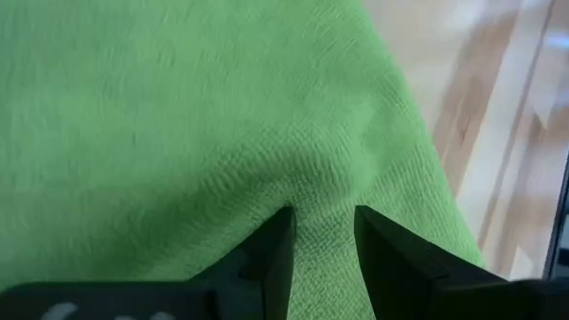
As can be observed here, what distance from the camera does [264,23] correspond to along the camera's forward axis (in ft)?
0.359

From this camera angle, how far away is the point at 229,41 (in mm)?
102

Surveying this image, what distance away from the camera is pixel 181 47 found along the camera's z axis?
0.309 ft

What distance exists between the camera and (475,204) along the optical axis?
190mm

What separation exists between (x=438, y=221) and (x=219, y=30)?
0.384ft

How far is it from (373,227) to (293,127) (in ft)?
0.144

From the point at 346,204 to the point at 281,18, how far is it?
73 mm

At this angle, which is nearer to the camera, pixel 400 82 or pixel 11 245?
pixel 11 245

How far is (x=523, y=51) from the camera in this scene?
239mm

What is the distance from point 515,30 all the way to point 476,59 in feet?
0.235

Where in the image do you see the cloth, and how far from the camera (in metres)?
(318, 198), 0.111 metres

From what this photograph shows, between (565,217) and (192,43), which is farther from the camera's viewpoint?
(565,217)

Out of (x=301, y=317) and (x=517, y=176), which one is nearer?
(x=301, y=317)

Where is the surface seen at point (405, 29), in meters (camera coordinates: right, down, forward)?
(0.062, -0.067, 0.156)

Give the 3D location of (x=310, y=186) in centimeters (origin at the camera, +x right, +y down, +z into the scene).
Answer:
(0.9, 0.9, 10.9)

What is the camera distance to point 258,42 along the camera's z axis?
0.108m

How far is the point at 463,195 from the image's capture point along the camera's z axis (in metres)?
0.182

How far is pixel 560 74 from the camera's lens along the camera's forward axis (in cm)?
28.6
